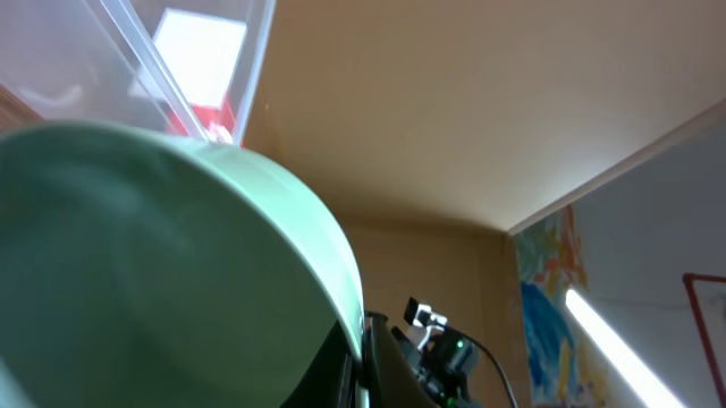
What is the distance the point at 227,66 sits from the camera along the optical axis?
0.25 m

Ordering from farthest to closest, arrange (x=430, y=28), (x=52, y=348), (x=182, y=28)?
(x=430, y=28)
(x=182, y=28)
(x=52, y=348)

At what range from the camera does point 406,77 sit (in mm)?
601

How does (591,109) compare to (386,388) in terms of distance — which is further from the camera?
(591,109)

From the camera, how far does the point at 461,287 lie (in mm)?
1187

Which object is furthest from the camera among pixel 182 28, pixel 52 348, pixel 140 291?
pixel 182 28

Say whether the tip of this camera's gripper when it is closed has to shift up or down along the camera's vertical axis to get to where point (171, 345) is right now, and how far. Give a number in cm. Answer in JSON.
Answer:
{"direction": "down", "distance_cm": 2.5}

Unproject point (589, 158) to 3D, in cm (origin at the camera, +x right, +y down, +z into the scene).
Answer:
(47.7, -9.9, 77.1)

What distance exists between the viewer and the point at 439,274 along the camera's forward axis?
1.20 meters

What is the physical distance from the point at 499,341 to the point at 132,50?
121.5 centimetres

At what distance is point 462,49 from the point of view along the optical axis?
539mm

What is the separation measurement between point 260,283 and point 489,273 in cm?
115.2

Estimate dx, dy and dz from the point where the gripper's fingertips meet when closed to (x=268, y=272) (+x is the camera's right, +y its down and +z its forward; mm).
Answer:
(-36, -8, 48)

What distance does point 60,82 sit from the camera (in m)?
0.21

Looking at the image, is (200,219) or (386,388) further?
(200,219)

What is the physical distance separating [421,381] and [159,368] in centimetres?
53.4

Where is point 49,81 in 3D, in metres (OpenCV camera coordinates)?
(-0.174, -0.069, 0.202)

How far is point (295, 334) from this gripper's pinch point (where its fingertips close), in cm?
6.4

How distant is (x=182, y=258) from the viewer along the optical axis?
0.483 ft

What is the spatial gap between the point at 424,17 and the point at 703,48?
388mm

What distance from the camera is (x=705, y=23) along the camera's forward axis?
470 millimetres

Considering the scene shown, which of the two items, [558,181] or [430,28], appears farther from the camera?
[558,181]

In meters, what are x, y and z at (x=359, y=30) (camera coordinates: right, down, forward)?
(-0.006, -0.250, 0.524)

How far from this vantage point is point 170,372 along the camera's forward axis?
0.15 meters

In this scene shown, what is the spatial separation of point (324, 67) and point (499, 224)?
0.78 metres

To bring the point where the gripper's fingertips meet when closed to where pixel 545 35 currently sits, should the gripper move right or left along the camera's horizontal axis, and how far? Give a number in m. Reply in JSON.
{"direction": "right", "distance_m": 0.252}

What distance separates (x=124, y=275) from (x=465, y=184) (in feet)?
2.78
